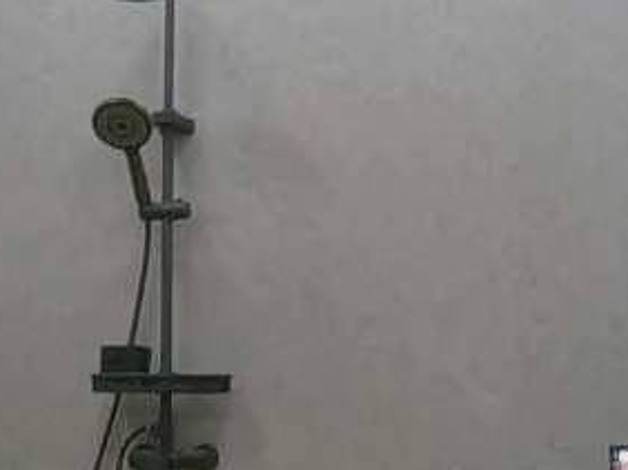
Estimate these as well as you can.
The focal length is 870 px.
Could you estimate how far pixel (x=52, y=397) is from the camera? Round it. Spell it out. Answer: Six feet
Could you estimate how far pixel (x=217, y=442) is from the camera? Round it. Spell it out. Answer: Six feet
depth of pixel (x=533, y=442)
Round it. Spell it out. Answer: Six feet
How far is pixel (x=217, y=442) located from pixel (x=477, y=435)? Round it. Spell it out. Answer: Two feet
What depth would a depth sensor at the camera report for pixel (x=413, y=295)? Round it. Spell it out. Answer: Six feet
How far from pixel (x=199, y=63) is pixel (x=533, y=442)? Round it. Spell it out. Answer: Four feet
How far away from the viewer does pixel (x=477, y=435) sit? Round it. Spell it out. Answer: Six feet
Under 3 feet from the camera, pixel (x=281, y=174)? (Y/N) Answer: N
